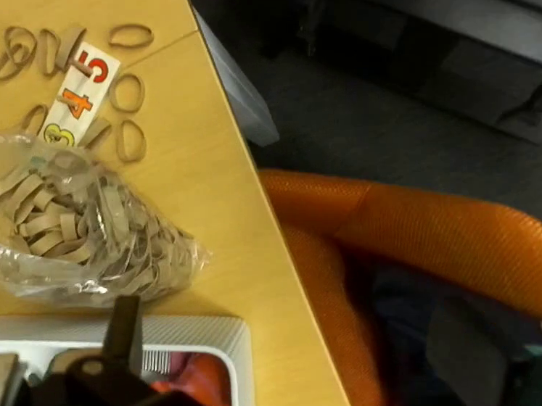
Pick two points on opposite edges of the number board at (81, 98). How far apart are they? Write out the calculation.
Actual size ≈ 5.5 cm
Endpoints: (60, 88), (100, 107)
Size in the image = √((100 − 60)² + (107 − 88)²) = 44 px
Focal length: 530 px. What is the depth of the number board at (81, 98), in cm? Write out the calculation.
Depth = focal length × actual size ÷ size in the image = 530 × 5.5 ÷ 44 = 66.2 cm
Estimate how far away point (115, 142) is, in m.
0.624
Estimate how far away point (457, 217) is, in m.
0.549
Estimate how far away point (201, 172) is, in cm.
60.2
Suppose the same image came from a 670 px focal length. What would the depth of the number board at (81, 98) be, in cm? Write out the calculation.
Depth = focal length × actual size ÷ size in the image = 670 × 5.5 ÷ 44 = 83.8 cm
